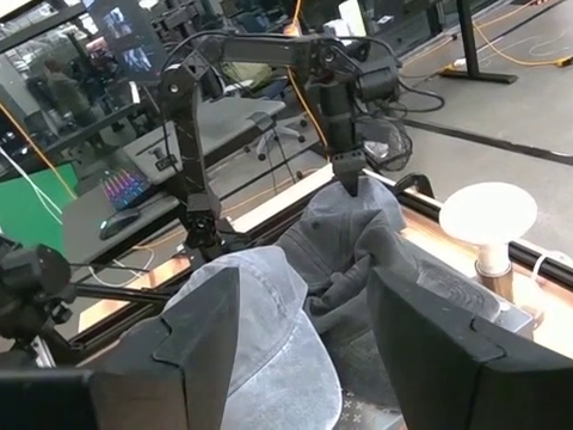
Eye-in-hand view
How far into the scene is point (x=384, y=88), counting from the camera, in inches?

~25.1 in

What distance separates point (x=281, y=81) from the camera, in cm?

~343.3 cm

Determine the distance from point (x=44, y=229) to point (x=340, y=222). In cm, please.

~367.4 cm

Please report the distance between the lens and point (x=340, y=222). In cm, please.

~48.3 cm

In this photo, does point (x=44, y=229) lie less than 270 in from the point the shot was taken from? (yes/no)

Yes

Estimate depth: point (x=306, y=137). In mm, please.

~3476 mm

